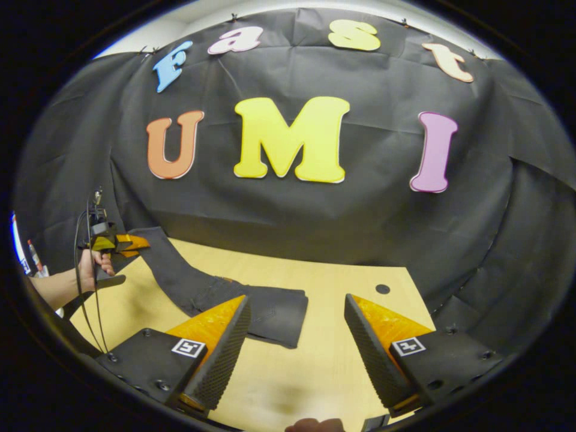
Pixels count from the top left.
Input: How far away does point [237, 266] sit from the point where this was shot in cm? Tell me briefly.
Output: 72.5 centimeters, roughly.
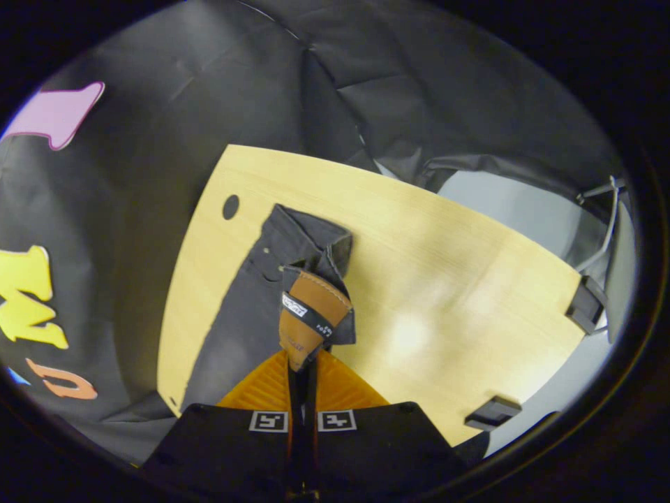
Input: How far away does point [368, 131] sit from the point where this was shot in cm? Tell me briefly.
Output: 72.1 centimeters, roughly.
